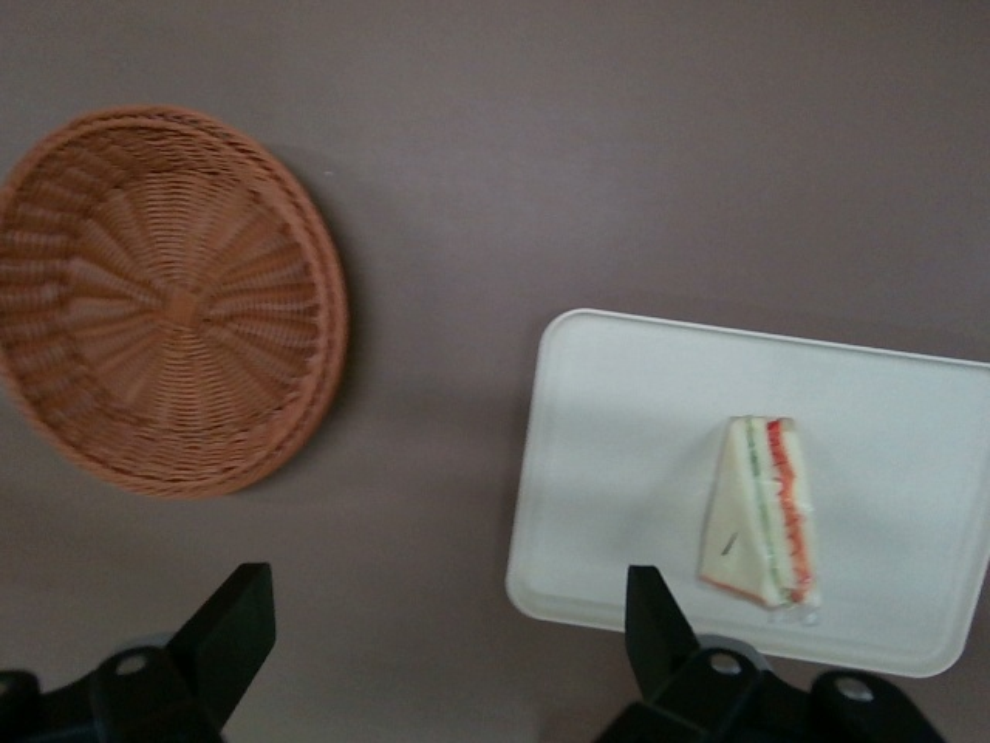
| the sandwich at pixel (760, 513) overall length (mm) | 145 |
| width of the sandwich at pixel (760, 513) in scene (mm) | 80 |
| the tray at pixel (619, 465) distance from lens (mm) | 493 |
